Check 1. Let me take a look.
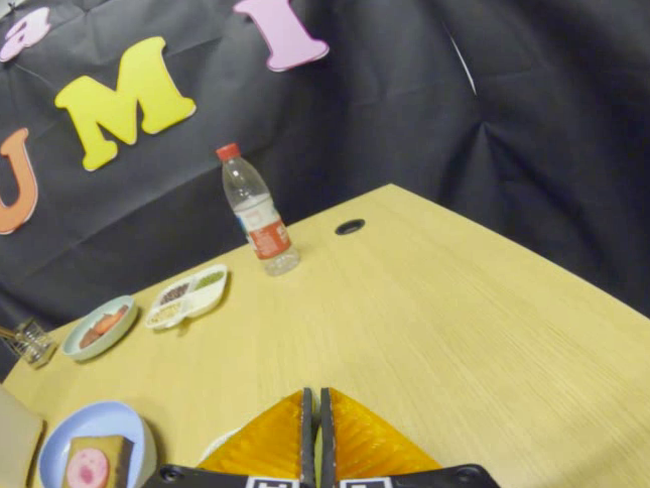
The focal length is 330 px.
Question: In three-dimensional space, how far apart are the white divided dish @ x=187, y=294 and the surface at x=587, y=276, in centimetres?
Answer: About 90.3 cm

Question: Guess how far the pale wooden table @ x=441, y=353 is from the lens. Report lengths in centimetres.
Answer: About 24.5 cm

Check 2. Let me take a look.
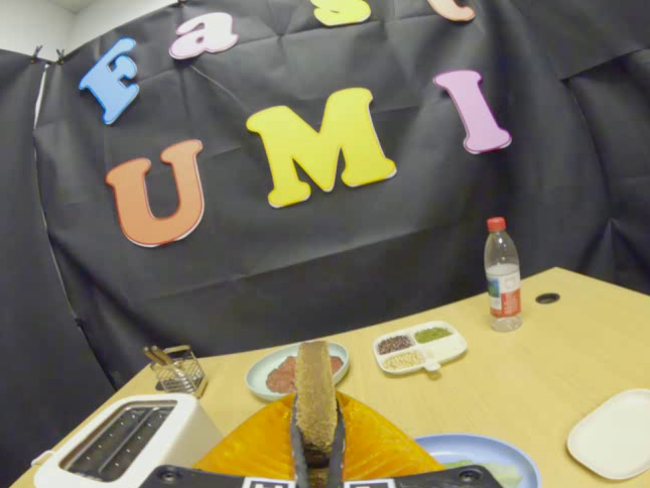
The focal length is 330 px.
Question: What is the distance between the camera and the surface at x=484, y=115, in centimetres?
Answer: About 80.7 cm

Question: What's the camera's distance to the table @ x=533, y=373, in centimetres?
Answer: About 35.6 cm

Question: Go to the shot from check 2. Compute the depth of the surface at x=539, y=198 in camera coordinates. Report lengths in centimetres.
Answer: About 82.1 cm

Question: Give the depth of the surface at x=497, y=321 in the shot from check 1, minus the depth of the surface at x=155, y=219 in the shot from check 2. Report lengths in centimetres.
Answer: -58.2 cm

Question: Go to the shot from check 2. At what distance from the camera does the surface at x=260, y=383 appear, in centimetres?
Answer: About 53.8 cm

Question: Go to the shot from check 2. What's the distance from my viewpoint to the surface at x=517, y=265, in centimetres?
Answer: About 50.2 cm

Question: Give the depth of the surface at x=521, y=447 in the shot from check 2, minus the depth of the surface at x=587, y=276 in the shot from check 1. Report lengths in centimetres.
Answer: -38.2 cm

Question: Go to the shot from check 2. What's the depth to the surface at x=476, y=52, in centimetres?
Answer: About 77.3 cm

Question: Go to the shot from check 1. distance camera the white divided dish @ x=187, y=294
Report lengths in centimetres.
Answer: About 53.8 cm

